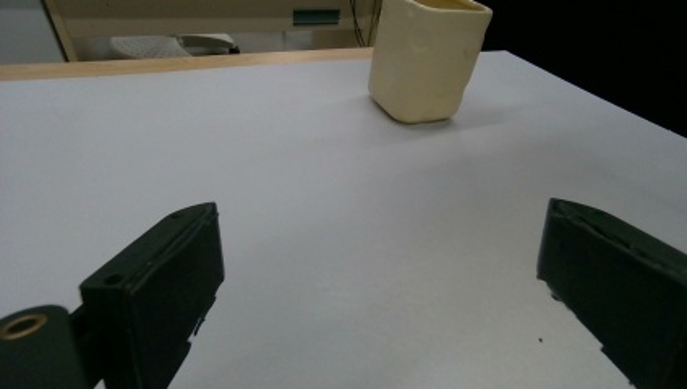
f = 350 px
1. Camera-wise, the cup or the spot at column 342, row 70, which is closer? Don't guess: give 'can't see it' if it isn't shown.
the cup
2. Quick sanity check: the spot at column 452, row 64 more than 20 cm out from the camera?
yes
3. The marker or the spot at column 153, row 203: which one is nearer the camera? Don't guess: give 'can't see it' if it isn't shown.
can't see it
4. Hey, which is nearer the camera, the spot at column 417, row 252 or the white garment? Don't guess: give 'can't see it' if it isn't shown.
can't see it
